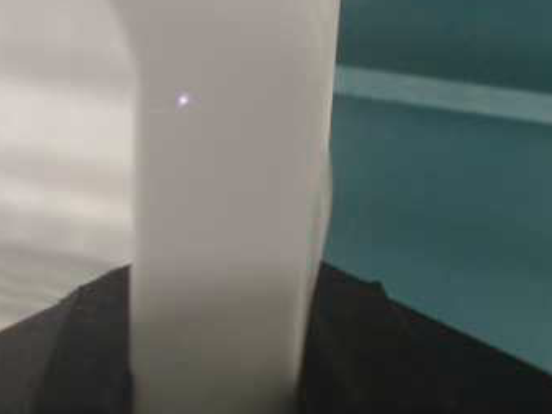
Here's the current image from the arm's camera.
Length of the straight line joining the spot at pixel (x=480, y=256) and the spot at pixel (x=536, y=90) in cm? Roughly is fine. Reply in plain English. The estimated distance from the spot at pixel (x=536, y=90) to the spot at pixel (x=480, y=256) is 8 centimeters.
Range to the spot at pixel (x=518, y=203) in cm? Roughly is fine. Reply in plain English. The camera sees the spot at pixel (x=518, y=203) at a depth of 47 centimeters.
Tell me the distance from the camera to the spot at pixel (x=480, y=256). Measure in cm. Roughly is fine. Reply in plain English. Relative to the camera, the spot at pixel (x=480, y=256) sits at a depth of 48 centimeters.
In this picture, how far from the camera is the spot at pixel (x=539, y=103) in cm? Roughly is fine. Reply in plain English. The z-distance from the camera to the spot at pixel (x=539, y=103) is 45 centimeters.
